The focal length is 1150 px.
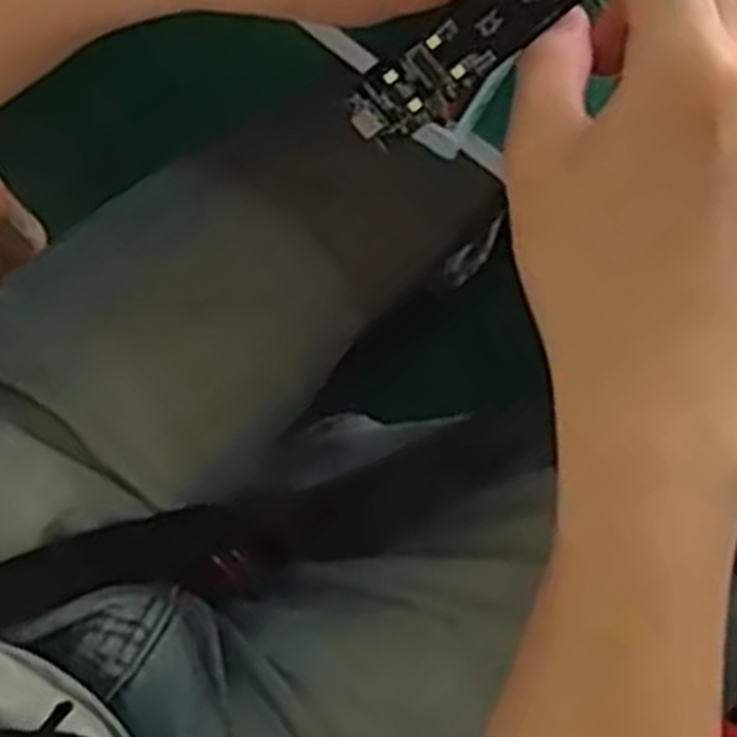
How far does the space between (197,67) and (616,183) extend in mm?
874

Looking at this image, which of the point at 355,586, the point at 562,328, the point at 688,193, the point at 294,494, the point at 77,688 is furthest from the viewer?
the point at 294,494

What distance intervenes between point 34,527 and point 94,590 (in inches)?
1.42

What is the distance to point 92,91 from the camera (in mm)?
1086

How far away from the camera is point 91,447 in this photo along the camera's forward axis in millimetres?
508

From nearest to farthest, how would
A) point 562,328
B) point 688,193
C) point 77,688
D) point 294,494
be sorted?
point 688,193
point 562,328
point 77,688
point 294,494

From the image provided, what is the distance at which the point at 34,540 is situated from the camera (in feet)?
1.582

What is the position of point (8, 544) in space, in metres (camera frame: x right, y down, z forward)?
(-0.146, 0.070, 0.476)

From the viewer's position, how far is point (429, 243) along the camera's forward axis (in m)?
0.579

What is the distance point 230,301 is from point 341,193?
0.072 m

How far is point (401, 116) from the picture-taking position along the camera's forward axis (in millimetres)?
337

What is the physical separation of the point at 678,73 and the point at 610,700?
162 mm

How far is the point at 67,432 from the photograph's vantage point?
1.664 ft

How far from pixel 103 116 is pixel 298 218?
2.072 ft

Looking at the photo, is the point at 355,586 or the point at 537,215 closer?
the point at 537,215

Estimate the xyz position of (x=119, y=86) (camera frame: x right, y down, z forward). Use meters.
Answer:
(-0.242, -0.273, 1.086)

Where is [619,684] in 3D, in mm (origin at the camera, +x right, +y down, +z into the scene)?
(65, 81, 312)

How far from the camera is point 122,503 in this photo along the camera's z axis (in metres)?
0.513

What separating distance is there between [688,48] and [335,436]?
591mm

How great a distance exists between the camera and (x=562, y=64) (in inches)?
11.98

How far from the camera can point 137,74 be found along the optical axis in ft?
3.544

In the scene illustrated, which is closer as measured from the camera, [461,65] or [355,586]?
[461,65]
